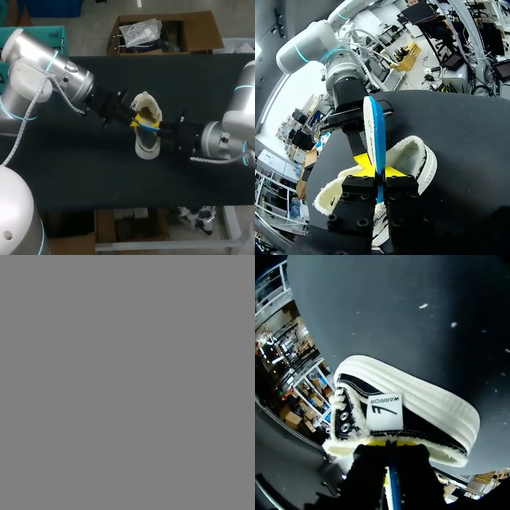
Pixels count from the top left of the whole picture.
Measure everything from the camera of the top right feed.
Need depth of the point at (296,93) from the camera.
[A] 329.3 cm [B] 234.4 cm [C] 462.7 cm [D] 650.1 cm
[A]
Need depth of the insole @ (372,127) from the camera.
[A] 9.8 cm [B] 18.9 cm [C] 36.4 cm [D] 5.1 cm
[A]
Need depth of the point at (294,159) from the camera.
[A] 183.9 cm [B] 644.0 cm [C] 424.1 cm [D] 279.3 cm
[D]
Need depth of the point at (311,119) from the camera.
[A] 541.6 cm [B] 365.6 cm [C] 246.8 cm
[B]
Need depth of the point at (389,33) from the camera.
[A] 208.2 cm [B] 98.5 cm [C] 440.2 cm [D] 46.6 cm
[C]
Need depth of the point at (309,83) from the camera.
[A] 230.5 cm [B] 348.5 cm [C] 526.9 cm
[B]
